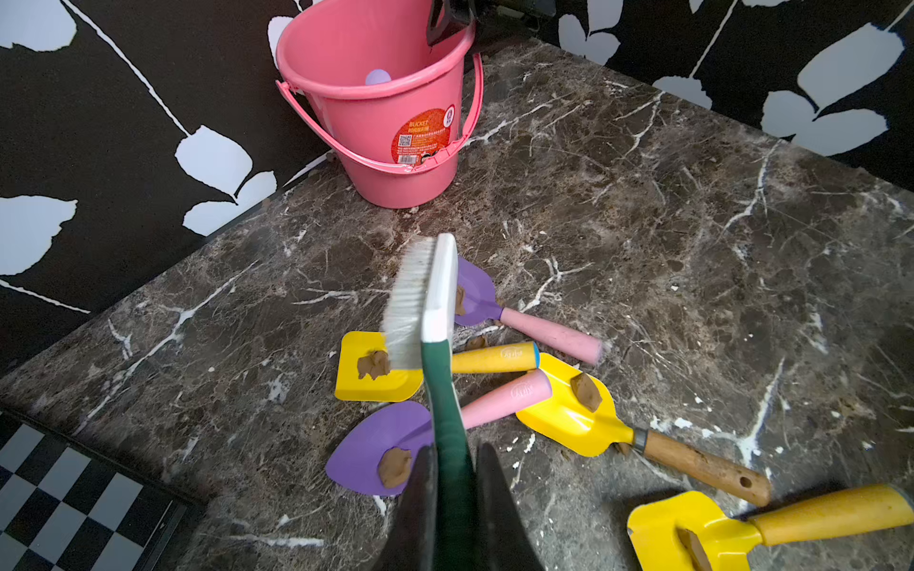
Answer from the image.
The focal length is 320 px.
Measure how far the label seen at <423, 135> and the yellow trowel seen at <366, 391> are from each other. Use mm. Somewhere around 259 mm.
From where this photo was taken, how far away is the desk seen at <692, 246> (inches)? The desk seen at <692, 246> sits about 15 in away.
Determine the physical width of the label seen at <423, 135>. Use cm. Approximately 5 cm.
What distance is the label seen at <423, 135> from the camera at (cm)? That's 35 cm.
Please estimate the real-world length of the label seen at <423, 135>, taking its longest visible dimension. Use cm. I'd say 8 cm.
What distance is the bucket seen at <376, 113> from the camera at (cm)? Looks like 31 cm.
